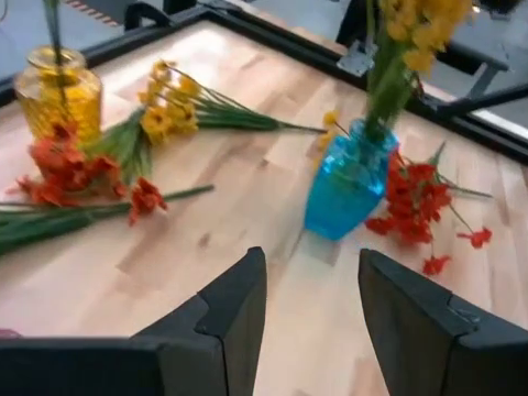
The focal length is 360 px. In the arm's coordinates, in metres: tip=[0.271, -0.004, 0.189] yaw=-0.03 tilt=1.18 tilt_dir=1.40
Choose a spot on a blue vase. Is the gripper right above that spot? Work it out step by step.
Blue vase: at (348, 190)
Going straight down, the gripper lands: below the picture
Error right in the picture ≈ 0.092 m
Error up in the picture ≈ 0.184 m
Picture right, in the arm's axes = (cos(yaw), sin(yaw)) = (cos(-0.03), sin(-0.03)) = (1.000, -0.030)
Picture up, in the arm's axes = (-sin(yaw), cos(yaw)) = (0.030, 1.000)
Move = error right × picture right + error up × picture up = 0.092 × (1.000, -0.030) + 0.184 × (0.030, 1.000) = (0.098, 0.181) m
New position = tip + move = (0.271, -0.004) + (0.098, 0.181) = (0.369, 0.177) m
Distance to move = √(0.098² + 0.181²) = 0.206 m
Lined up (within 0.02 m)? 0.206 ≥ 0.02, so no
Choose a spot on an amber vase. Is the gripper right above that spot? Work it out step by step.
Amber vase: at (52, 109)
Going straight down, the gripper lands: below the picture
Error right in the picture ≈ -0.188 m
Error up in the picture ≈ 0.226 m
Picture right, in the arm's axes = (cos(yaw), sin(yaw)) = (cos(-0.03), sin(-0.03)) = (1.000, -0.030)
Picture up, in the arm's axes = (-sin(yaw), cos(yaw)) = (0.030, 1.000)
Move = error right × picture right + error up × picture up = -0.188 × (1.000, -0.030) + 0.226 × (0.030, 1.000) = (-0.181, 0.232) m
New position = tip + move = (0.271, -0.004) + (-0.181, 0.232) = (0.090, 0.228) m
Distance to move = √((-0.181)² + 0.232²) = 0.294 m
Lined up (within 0.02 m)? 0.294 ≥ 0.02, so no
